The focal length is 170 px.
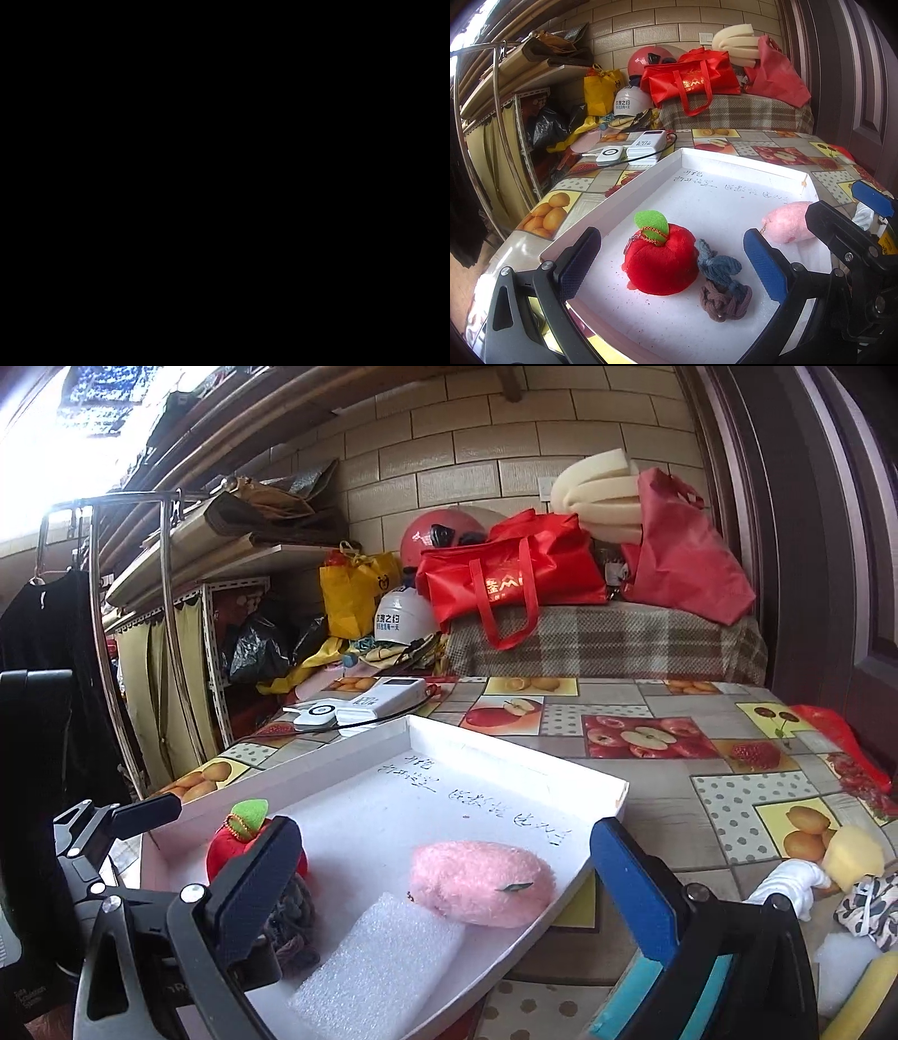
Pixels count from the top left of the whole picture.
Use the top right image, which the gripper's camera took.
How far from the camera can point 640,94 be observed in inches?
29.12

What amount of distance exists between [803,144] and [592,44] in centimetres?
125.6

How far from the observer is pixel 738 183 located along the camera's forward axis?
0.282 meters

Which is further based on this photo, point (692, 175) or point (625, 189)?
point (692, 175)

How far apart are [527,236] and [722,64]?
80.4cm

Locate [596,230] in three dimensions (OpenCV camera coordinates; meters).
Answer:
(-0.049, 0.031, 0.102)

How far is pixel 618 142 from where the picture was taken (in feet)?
1.707

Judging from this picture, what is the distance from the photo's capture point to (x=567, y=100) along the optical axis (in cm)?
88.5

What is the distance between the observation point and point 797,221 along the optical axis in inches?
5.18

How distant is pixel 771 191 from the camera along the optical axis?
0.838 feet

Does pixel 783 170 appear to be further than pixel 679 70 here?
No

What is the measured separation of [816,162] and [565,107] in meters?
1.308

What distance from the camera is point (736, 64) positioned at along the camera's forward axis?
656mm

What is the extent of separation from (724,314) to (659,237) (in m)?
0.083

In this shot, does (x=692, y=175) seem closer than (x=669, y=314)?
No

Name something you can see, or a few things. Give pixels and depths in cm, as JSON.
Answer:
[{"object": "white tray", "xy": [733, 162], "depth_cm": 29.3}, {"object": "pink fluffy plush", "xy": [784, 224], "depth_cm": 13.8}, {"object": "red plush apple", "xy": [661, 266], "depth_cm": 11.7}]

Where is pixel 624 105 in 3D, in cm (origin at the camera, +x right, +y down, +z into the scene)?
(-22.5, -37.4, 74.9)

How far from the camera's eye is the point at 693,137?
51.3 cm
